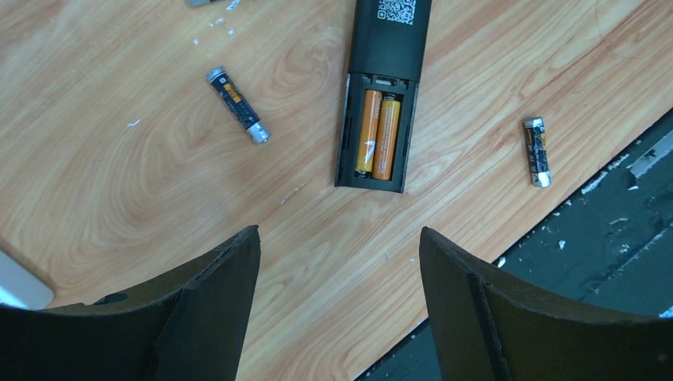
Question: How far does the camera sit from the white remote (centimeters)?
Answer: 17 centimetres.

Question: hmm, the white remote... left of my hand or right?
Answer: Left.

